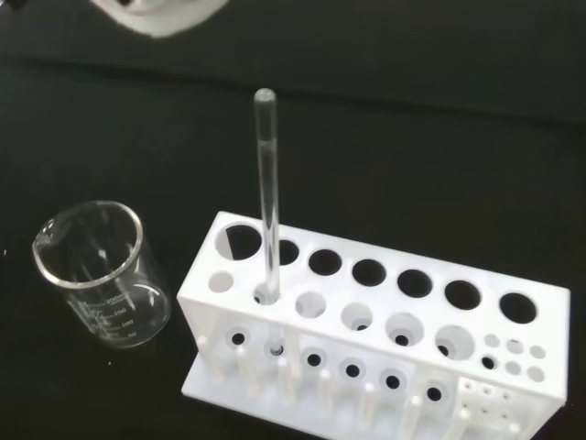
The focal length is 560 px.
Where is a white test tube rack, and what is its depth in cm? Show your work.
Location: (385, 340)
Edge pixels: (178, 303), (567, 390)
Size in the image = sqrt((567 - 178)^2 + (390 - 303)^2) = 399 px
Physical size ≈ 22.7 cm
Depth = focal length * physical size / size in the image = 560 * 22.7 / 399 = 31.9 cm
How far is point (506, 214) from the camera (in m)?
0.47
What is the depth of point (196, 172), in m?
0.52
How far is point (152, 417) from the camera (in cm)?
38.8
